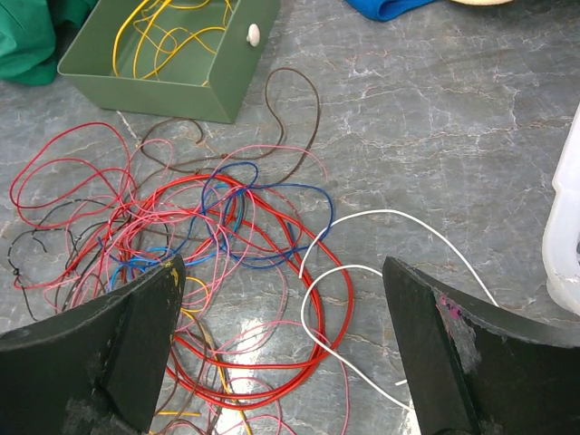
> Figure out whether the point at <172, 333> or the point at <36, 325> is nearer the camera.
the point at <36, 325>
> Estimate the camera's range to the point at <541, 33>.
34.0 cm
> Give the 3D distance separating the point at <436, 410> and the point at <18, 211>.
44.8 cm
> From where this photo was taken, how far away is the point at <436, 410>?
10.0 cm
